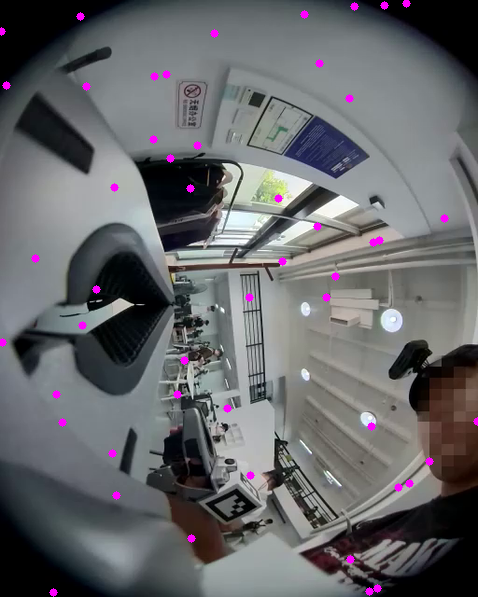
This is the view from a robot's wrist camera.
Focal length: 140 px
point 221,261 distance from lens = 4.14 m
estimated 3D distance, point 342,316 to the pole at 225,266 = 3.94 m
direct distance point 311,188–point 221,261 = 3.22 m
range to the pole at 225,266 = 0.74 m
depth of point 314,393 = 5.55 m
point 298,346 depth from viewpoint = 6.12 m
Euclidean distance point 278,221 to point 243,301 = 3.78 m
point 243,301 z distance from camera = 5.52 m
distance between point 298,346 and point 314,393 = 2.47 m
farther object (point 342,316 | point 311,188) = point 342,316
